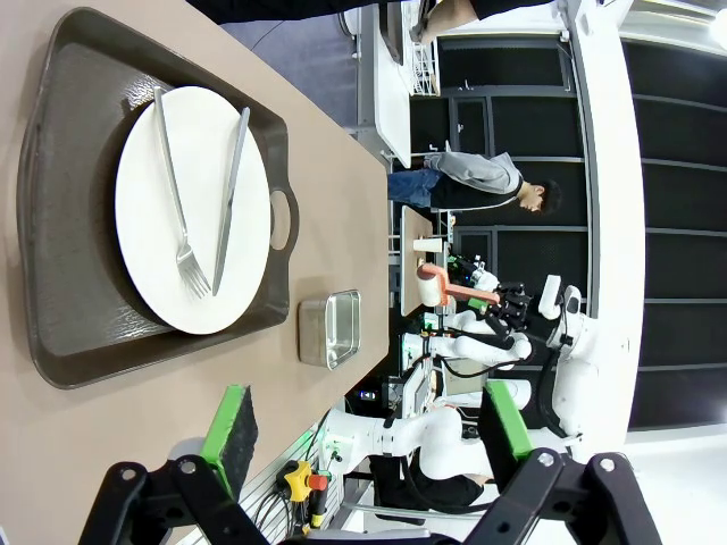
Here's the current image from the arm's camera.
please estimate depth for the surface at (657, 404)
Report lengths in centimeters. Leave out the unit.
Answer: 380.9
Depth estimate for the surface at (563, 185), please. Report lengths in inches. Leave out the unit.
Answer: 169.8
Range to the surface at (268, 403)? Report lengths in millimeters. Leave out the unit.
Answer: 573
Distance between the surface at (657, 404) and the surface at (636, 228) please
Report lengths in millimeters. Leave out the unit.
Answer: 2077
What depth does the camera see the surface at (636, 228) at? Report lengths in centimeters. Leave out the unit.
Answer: 375.6
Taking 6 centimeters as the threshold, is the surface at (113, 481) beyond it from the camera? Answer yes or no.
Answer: Yes
